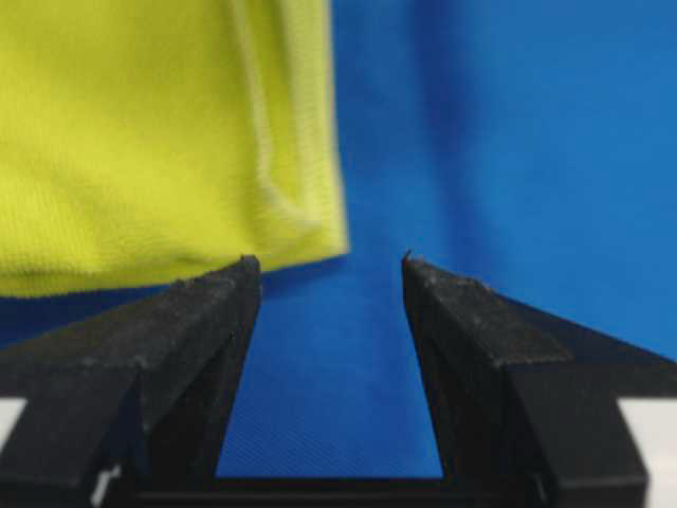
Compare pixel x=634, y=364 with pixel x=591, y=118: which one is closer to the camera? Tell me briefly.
Looking at pixel x=634, y=364 and pixel x=591, y=118, what sits nearer the lens is pixel x=634, y=364.

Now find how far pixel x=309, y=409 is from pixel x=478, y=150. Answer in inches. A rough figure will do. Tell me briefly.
The 3D distance between pixel x=478, y=150 and pixel x=309, y=409 comes to 4 in.

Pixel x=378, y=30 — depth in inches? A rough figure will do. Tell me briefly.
The range from the camera to pixel x=378, y=30 is 10 in.

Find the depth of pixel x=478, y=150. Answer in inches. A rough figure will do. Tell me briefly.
Measured from the camera, pixel x=478, y=150 is 9 in away.

